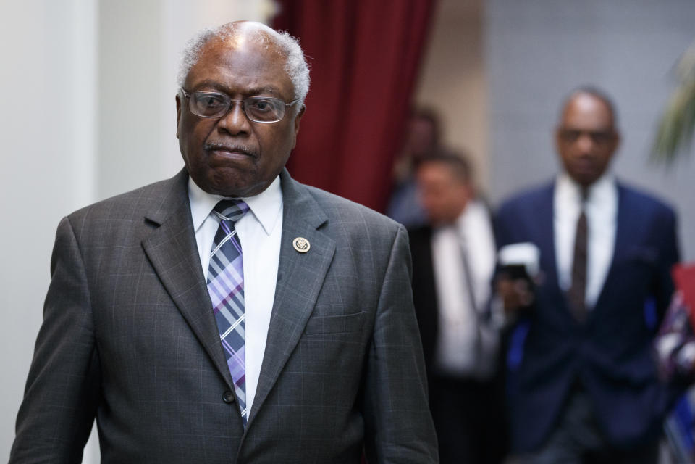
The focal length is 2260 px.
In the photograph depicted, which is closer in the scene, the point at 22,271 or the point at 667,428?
the point at 22,271

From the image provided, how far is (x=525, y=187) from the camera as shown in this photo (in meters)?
15.7

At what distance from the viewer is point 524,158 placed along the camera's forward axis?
15742 mm

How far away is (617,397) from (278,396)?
4.12m

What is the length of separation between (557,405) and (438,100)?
35.2 ft

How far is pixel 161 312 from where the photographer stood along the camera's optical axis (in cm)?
443

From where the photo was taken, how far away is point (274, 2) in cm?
927

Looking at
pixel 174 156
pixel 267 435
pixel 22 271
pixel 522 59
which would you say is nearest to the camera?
pixel 267 435

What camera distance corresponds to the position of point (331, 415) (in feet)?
14.8

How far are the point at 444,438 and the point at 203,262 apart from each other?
5.54 meters

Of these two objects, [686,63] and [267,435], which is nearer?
[267,435]

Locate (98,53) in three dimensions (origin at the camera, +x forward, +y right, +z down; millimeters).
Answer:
(7016, -773, -555)

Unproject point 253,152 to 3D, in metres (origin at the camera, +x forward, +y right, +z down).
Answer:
(4.47, -0.19, -0.16)

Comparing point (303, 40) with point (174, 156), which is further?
point (303, 40)

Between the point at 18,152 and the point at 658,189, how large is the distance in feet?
33.4

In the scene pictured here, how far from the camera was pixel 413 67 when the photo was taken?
925 cm

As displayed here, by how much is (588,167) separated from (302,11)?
1412 mm

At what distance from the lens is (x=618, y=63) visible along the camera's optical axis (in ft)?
50.7

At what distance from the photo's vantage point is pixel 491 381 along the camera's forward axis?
33.2 ft

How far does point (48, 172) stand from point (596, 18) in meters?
9.85

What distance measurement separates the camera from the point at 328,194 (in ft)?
16.5

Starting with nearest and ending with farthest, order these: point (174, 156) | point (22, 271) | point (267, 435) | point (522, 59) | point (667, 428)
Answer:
point (267, 435) → point (22, 271) → point (174, 156) → point (667, 428) → point (522, 59)

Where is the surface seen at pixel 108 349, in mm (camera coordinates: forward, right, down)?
(4414, -467, 230)
